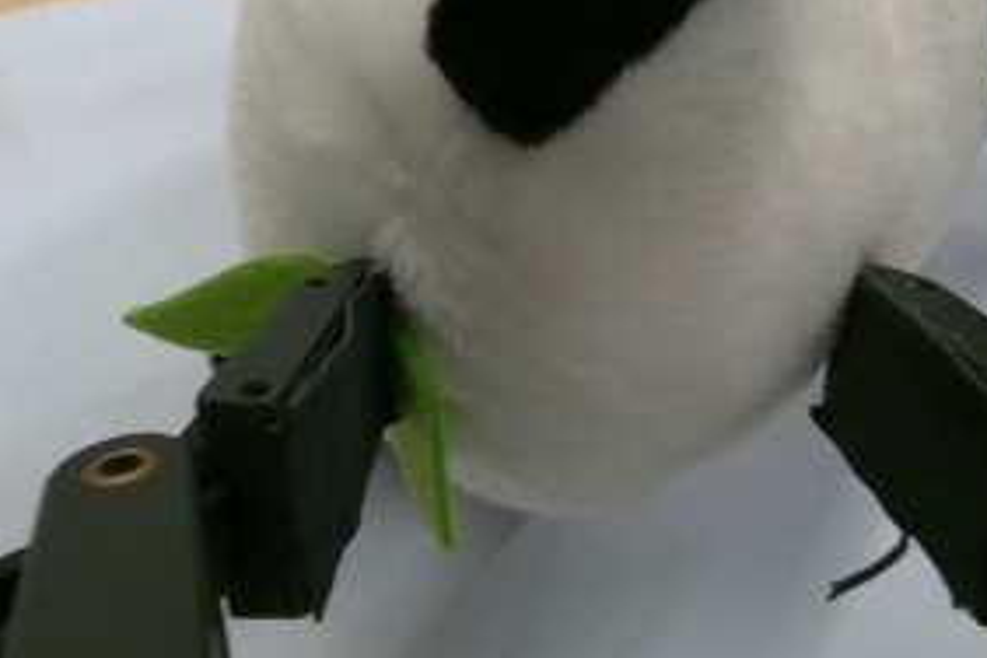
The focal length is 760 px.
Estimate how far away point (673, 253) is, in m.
0.10
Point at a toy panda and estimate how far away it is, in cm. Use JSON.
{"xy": [631, 78], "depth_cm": 9.1}
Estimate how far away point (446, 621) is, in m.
0.14
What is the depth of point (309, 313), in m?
0.08
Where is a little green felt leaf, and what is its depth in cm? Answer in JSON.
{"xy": [204, 320], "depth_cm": 11.7}
